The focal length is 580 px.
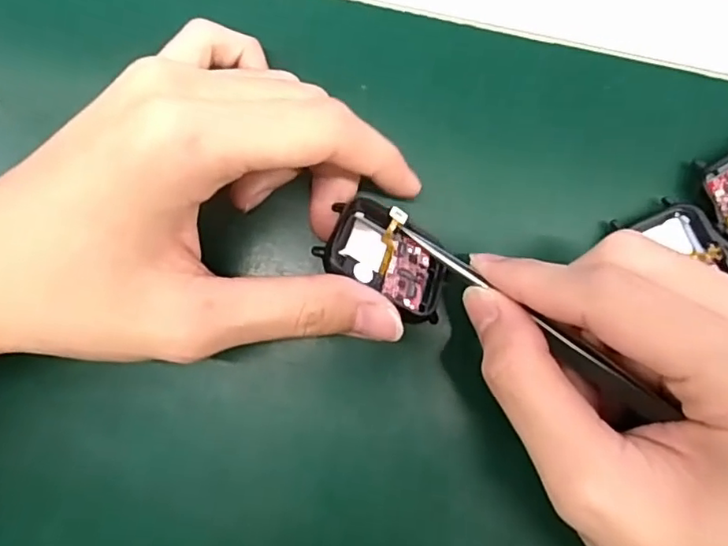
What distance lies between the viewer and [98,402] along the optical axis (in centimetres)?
21.3

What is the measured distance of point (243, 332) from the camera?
177 millimetres

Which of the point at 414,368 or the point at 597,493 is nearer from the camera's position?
the point at 597,493

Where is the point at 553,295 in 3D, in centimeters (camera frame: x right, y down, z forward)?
(5.6, 0.6, 17.6)

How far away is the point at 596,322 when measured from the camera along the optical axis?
16.5 centimetres

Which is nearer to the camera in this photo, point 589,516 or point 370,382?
point 589,516

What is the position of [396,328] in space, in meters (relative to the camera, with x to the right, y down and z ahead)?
(0.010, 0.017, 0.188)

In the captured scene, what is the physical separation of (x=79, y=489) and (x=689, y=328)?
20.6 centimetres

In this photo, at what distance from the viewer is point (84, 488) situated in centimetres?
21.5

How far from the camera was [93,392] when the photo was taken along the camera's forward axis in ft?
0.697

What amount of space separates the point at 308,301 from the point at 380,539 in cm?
10.1

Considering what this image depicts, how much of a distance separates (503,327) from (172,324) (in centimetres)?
10.1

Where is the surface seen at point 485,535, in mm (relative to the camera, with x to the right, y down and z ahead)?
(44, 94, 222)

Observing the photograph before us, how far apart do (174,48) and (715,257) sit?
211mm

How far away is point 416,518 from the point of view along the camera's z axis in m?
0.225

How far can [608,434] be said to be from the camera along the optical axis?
0.551ft

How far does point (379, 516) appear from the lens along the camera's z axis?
0.225 metres

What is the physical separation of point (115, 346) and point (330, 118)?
9.2 cm

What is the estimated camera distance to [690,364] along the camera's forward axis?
150 mm

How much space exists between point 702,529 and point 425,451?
0.318 feet

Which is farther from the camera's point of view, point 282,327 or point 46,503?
point 46,503
